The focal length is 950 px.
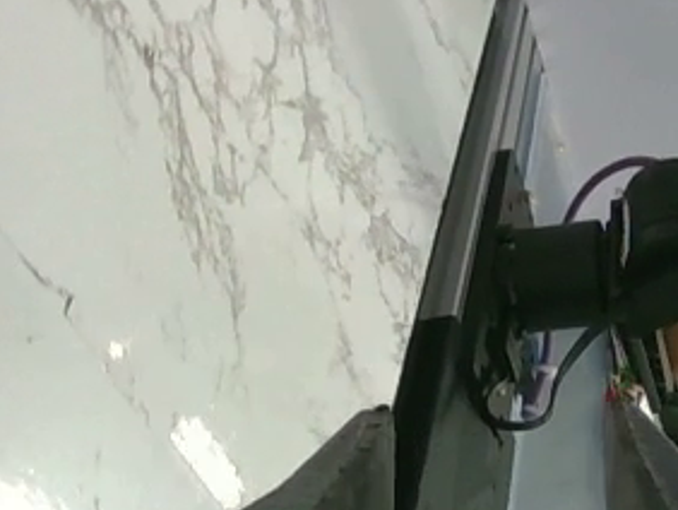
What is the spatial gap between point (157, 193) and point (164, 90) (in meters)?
0.030

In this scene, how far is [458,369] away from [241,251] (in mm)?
200

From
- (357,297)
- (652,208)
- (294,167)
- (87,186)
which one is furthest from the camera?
(652,208)

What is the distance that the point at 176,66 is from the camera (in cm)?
27.5

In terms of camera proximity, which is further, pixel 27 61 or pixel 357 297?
pixel 357 297

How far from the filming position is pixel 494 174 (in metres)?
0.579

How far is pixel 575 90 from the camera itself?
80.4cm

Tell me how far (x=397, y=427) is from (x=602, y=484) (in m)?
0.480

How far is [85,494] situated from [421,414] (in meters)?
0.231

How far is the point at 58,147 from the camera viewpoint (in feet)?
0.741

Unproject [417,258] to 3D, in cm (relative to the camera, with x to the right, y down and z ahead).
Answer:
(3.7, 0.2, 44.4)

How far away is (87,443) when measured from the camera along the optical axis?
0.720ft

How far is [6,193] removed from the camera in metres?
0.209

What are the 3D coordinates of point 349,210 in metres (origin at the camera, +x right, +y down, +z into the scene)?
(0.005, -0.017, 0.376)

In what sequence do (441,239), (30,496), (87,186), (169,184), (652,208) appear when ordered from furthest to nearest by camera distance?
(441,239)
(652,208)
(169,184)
(87,186)
(30,496)

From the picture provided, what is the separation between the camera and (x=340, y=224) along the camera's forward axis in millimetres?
366

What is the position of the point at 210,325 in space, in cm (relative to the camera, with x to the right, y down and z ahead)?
(-3.5, 2.0, 27.2)

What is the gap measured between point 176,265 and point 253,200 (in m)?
0.051

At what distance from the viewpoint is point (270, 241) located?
312 mm

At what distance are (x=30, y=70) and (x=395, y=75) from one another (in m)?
0.248

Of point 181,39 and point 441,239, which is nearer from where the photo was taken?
point 181,39

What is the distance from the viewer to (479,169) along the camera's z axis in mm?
566

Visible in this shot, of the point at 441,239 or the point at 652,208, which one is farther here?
the point at 441,239
